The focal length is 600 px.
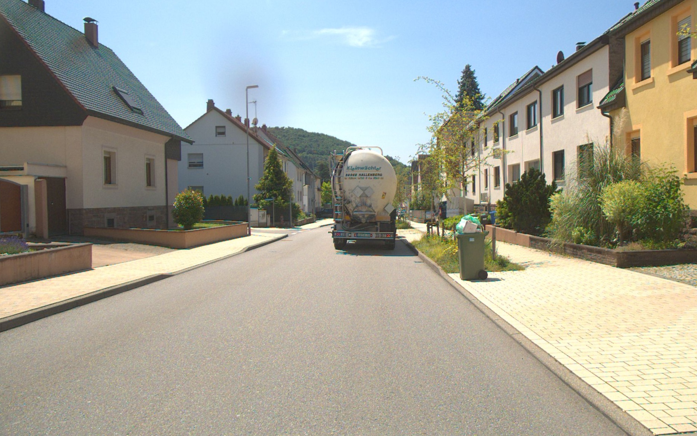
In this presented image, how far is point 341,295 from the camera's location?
1104cm

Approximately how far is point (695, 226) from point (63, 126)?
69.8ft

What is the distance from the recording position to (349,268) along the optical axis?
16495 millimetres

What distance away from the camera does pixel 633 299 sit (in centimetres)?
963

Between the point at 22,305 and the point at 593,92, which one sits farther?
the point at 593,92

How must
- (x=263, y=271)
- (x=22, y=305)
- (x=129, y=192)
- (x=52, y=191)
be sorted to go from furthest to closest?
(x=129, y=192) > (x=52, y=191) > (x=263, y=271) > (x=22, y=305)

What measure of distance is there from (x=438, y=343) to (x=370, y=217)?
1535cm

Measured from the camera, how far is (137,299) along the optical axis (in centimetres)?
1059

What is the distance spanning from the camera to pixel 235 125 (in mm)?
56690

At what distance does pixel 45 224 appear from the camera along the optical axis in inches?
789

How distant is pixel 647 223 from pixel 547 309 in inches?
281

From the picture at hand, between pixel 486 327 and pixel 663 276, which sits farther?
pixel 663 276

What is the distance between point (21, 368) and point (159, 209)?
24899 mm

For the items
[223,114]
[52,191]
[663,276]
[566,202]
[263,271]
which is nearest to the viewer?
[663,276]

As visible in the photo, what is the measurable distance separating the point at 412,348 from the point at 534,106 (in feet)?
88.8

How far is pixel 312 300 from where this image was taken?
35.1ft

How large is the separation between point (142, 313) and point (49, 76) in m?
16.5

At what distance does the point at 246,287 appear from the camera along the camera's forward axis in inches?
484

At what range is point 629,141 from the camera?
20.2 m

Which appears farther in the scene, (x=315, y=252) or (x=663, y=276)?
(x=315, y=252)

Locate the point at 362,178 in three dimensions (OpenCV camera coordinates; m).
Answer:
(0.54, -1.38, 22.08)

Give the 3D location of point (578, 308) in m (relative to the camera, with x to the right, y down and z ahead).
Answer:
(3.50, 1.31, 9.09)

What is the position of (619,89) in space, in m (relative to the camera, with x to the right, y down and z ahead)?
(9.36, -4.23, 20.59)
